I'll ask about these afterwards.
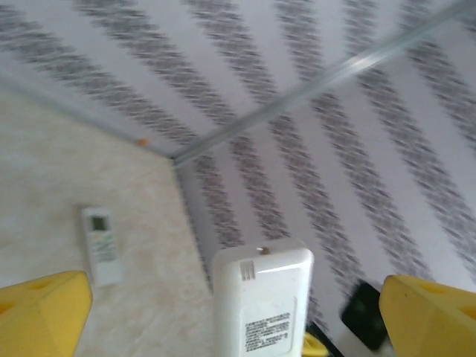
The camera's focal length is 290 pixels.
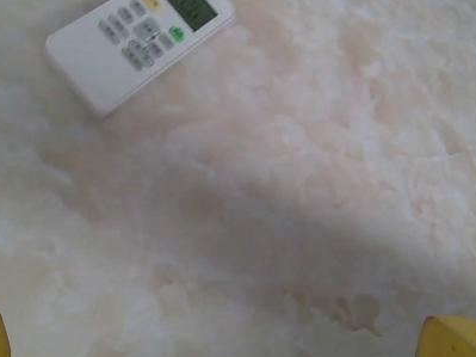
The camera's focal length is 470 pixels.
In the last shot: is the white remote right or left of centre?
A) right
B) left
B
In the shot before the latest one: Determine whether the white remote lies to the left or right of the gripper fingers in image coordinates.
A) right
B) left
B
